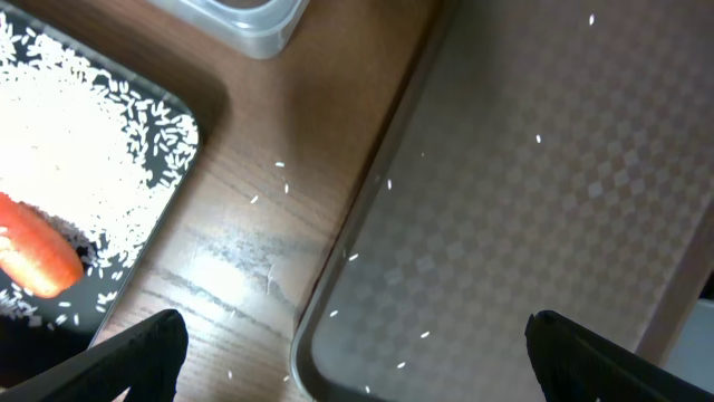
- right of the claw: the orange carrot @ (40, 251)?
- no
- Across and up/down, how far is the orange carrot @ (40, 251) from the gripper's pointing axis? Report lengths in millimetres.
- Go 183 millimetres left and 45 millimetres down.
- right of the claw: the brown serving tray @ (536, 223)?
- yes
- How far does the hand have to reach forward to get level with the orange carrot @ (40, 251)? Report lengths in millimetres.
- 102 millimetres along the approach axis.
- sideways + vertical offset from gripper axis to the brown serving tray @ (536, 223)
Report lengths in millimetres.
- It's 137 millimetres right and 66 millimetres down.
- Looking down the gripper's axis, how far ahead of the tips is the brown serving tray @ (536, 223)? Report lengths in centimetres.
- About 17.2 centimetres, forward only.
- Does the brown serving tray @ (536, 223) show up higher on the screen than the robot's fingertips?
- Yes.
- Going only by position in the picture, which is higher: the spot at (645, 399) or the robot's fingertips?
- The robot's fingertips are higher in the picture.
